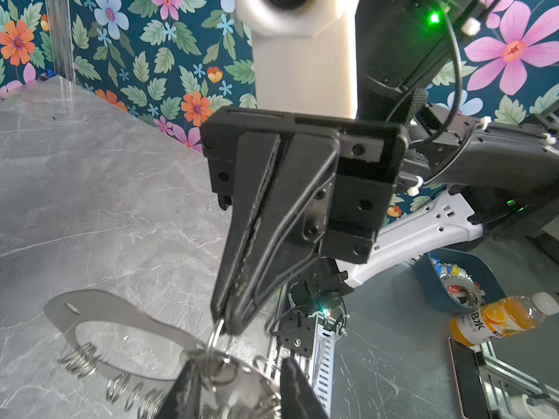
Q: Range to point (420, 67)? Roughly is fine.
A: 19 cm
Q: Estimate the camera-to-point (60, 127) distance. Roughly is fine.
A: 54 cm
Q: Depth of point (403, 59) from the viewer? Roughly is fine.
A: 18 cm
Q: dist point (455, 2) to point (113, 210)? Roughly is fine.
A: 54 cm
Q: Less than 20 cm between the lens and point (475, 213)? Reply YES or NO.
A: NO
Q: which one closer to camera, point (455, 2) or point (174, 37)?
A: Point (455, 2)
